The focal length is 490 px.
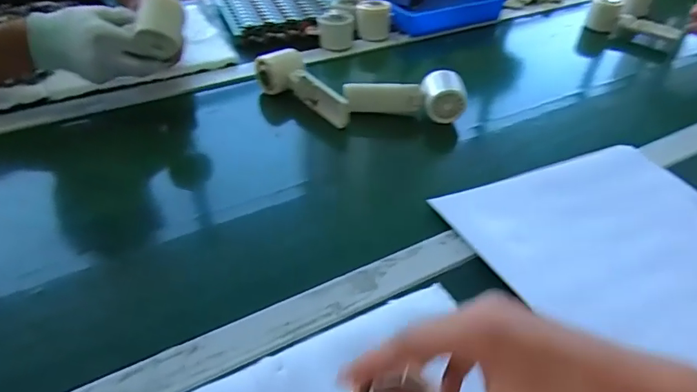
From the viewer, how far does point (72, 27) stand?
0.58 m

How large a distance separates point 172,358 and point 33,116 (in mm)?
486

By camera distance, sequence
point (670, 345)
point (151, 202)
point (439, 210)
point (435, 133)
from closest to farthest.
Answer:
point (670, 345), point (439, 210), point (435, 133), point (151, 202)

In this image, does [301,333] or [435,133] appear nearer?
[301,333]

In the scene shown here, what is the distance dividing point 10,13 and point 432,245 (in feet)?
2.18

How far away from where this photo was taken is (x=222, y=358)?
0.41 meters

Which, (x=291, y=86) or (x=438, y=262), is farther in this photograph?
(x=291, y=86)

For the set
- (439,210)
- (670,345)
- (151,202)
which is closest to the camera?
(670,345)

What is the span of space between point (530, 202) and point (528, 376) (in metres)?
0.35

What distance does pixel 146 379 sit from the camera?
38.6 cm

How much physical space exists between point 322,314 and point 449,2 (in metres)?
0.80

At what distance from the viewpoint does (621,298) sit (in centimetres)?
45.0

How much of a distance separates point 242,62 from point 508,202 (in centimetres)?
48.4

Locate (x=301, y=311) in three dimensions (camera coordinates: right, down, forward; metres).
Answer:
(-0.043, 0.104, 0.442)

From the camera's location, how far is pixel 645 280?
464 mm

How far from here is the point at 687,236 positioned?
0.51 meters

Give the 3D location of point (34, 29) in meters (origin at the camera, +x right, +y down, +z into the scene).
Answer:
(-0.370, -0.197, 0.579)

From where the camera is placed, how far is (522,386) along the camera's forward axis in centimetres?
23.6

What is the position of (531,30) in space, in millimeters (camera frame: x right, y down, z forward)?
(396, -358, 1063)

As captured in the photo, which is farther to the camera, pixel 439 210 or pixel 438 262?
pixel 439 210

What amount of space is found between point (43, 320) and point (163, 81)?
1.646 feet

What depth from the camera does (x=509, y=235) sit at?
0.51m

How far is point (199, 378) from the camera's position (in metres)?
0.39
